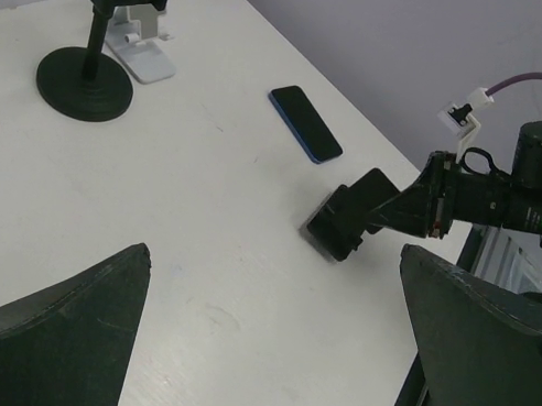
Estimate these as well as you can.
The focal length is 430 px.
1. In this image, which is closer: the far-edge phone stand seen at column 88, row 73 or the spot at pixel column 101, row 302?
the spot at pixel column 101, row 302
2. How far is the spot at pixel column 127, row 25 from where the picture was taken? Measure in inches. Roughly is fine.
23 in
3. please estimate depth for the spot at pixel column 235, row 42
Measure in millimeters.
745 mm
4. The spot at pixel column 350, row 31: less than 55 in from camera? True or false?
true
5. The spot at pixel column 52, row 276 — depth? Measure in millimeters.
420 mm
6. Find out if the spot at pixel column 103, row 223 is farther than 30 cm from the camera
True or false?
true
